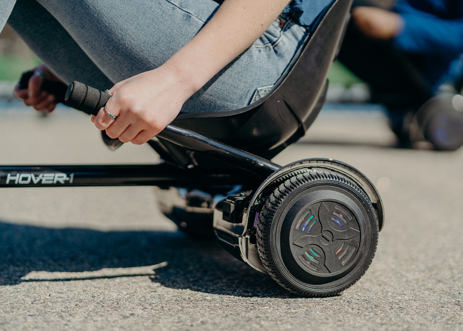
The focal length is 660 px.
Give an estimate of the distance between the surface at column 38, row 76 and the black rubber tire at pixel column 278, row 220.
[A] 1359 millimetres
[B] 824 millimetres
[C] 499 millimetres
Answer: C
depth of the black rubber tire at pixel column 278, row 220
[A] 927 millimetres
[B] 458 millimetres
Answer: A
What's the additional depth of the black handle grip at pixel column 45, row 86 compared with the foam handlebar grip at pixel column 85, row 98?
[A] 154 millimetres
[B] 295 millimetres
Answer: B
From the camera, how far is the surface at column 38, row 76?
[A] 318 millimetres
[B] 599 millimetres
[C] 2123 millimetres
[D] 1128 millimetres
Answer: D
